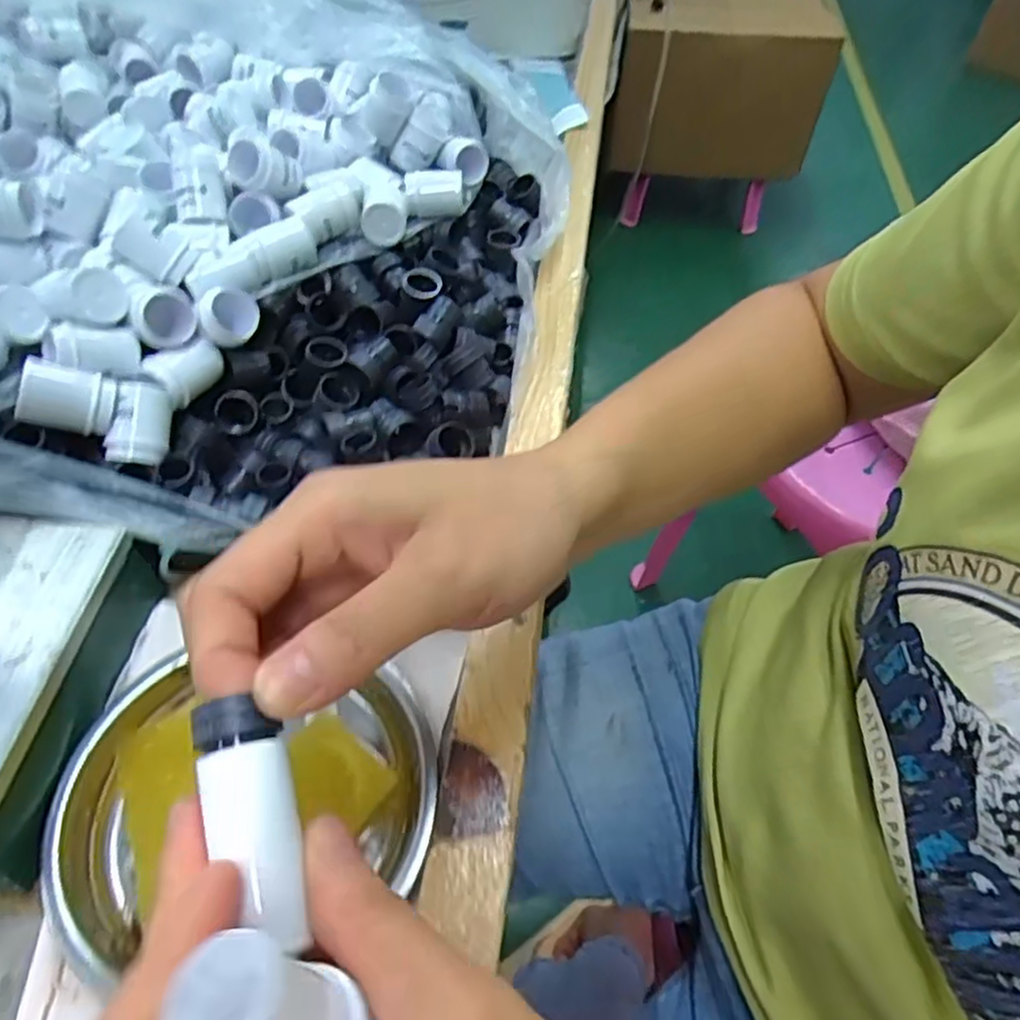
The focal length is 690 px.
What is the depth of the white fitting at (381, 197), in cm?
41.6
